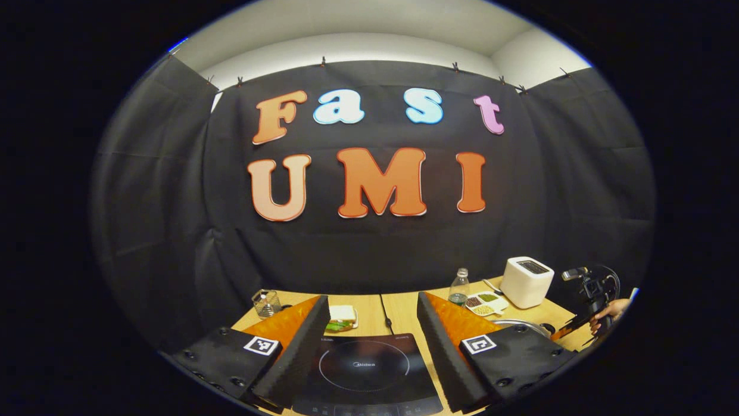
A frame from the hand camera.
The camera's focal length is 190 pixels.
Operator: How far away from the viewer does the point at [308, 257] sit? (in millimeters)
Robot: 749 millimeters
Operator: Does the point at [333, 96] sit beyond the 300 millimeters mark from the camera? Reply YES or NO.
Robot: YES
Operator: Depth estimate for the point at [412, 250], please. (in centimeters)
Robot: 73.1 centimeters
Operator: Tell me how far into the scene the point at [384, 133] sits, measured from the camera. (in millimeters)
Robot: 699 millimeters
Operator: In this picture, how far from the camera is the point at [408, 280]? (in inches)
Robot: 29.4 inches
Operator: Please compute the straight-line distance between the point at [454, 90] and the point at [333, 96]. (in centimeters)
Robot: 56.7 centimeters
